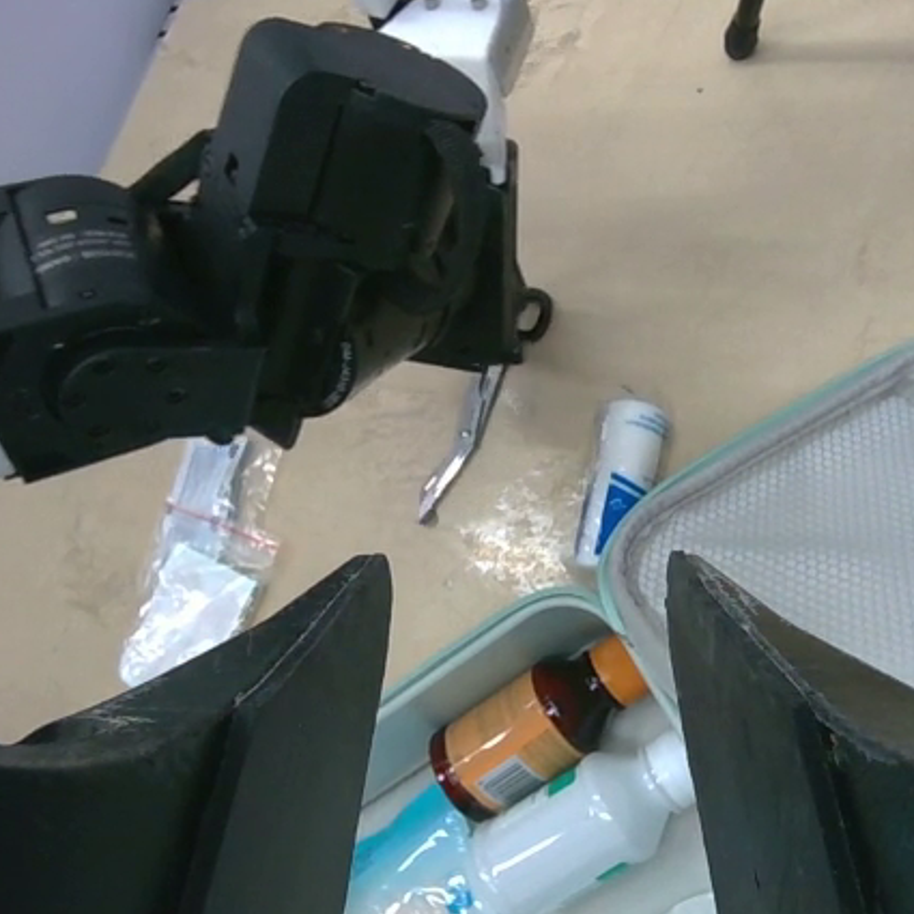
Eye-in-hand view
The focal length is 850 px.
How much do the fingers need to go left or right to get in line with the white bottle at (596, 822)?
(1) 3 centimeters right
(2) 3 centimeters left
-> (1) 3 centimeters right
